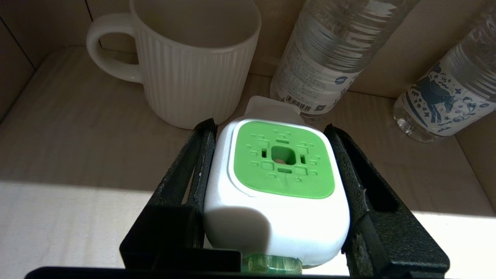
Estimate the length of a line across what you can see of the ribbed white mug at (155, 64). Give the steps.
Actual size ≈ 13.0 cm
Edges: (96, 64), (250, 64)
Apparent size = 250 - 96 = 154 px
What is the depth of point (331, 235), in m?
0.076
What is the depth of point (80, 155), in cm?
20.1
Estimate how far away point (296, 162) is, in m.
0.086
